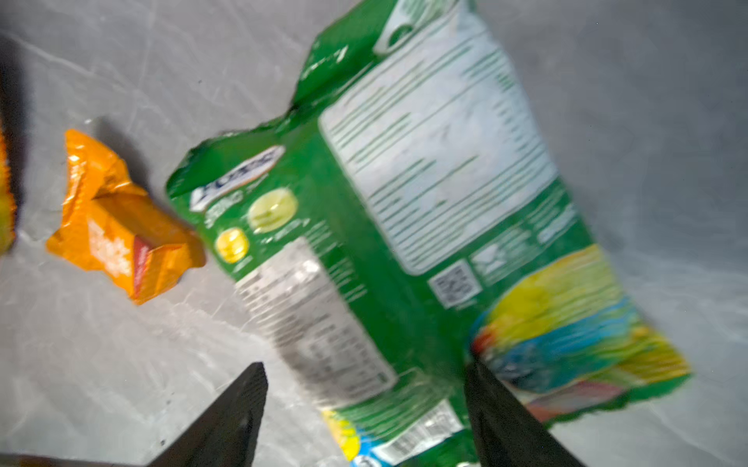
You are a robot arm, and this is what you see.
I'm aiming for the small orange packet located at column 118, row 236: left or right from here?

The answer is left.

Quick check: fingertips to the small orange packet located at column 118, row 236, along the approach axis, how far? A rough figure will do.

4 cm in the pointing direction.

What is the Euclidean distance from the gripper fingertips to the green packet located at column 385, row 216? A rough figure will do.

Close to 6 cm.

